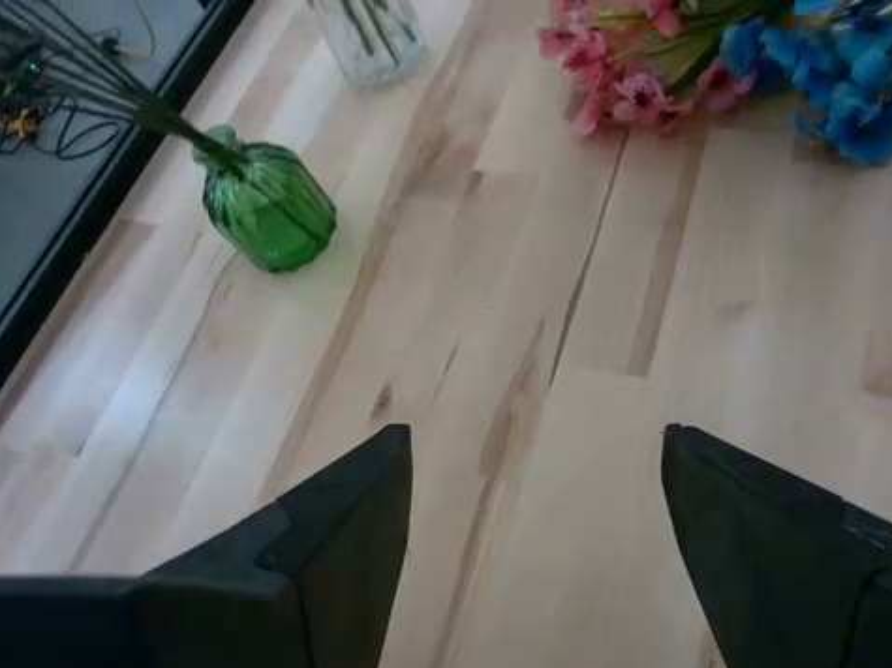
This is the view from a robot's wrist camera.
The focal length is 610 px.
I'm about to grab the green vase. How wide is it? Round it.
Answer:
approximately 6 cm
I need the length of the green vase. Round it.
Answer:
approximately 9 cm
I want to know how far the green vase is from the camera. Round it.
Answer:
approximately 35 cm
